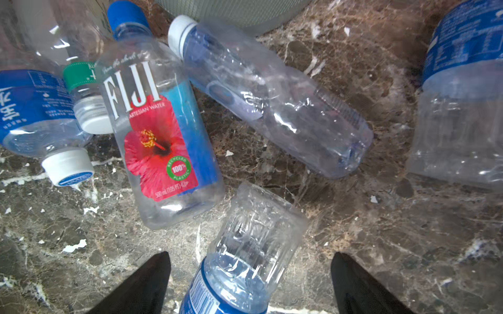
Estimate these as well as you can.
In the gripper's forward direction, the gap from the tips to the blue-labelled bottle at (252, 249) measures 2.3 centimetres.
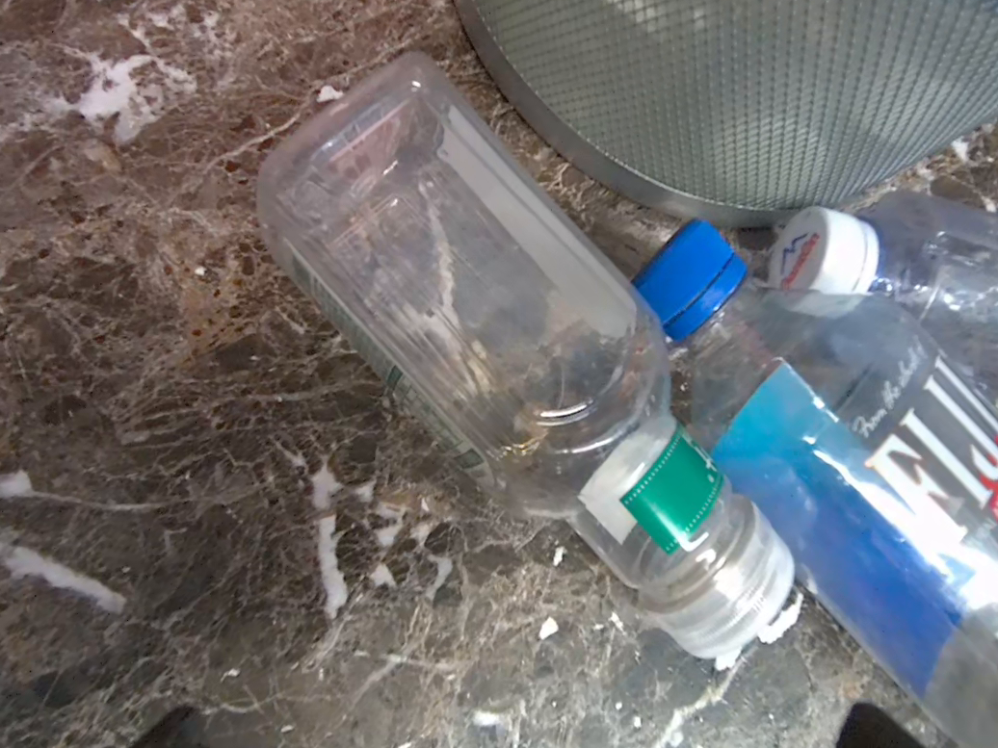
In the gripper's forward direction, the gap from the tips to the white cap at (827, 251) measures 13.1 centimetres.
